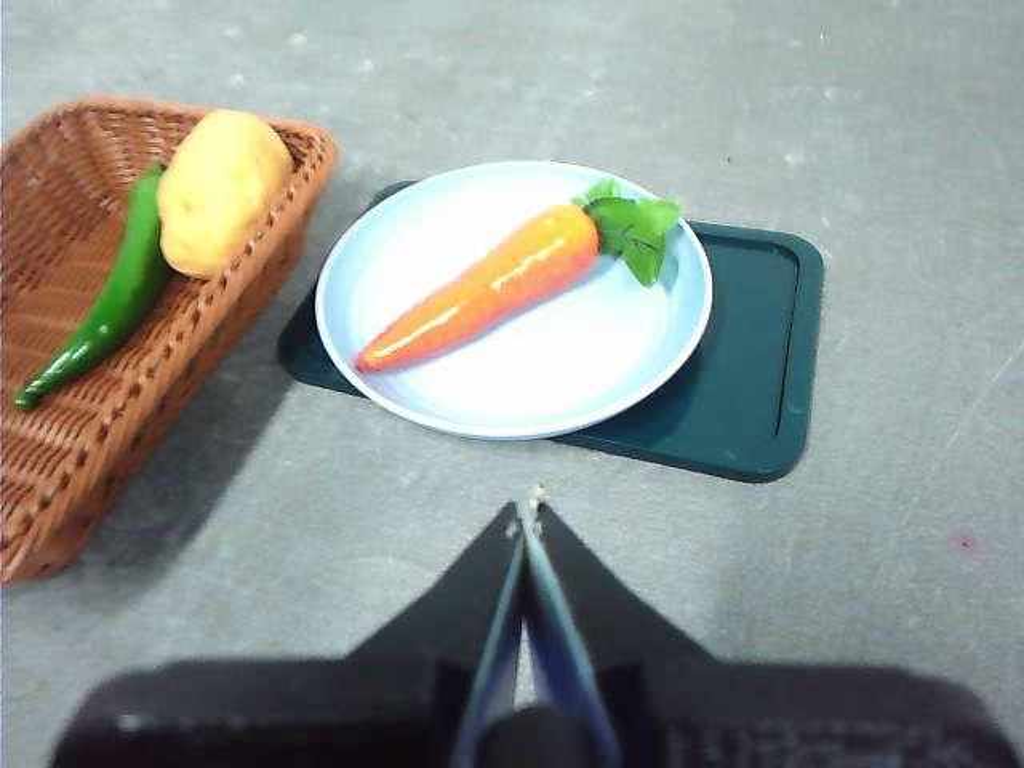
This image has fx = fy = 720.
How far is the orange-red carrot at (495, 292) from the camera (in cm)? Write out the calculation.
Real span: about 12.2 cm
Opposite edges: (398, 365), (593, 219)
Span in pixels = sqrt((593 - 398)^2 + (365 - 219)^2) = 244 px
Depth = focal length * real span / span in pixels = 720 * 12.2 / 244 = 36.0 cm
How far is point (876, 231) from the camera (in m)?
0.41
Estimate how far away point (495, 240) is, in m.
0.41
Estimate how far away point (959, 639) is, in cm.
27.3
